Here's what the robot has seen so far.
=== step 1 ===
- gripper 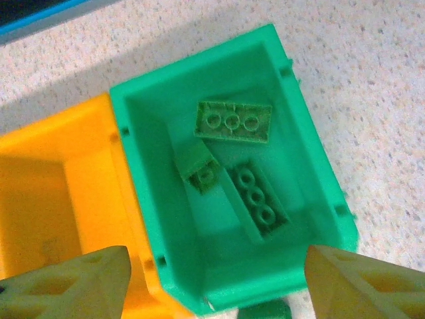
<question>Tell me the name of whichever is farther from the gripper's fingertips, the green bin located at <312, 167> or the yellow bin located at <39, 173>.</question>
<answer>yellow bin</answer>
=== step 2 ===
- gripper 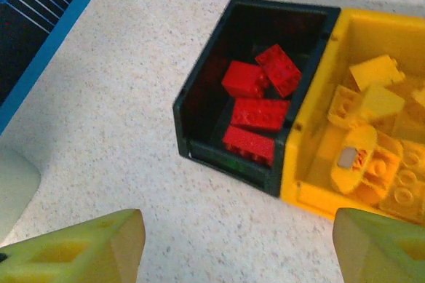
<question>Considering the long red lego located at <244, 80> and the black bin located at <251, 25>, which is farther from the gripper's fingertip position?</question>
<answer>black bin</answer>
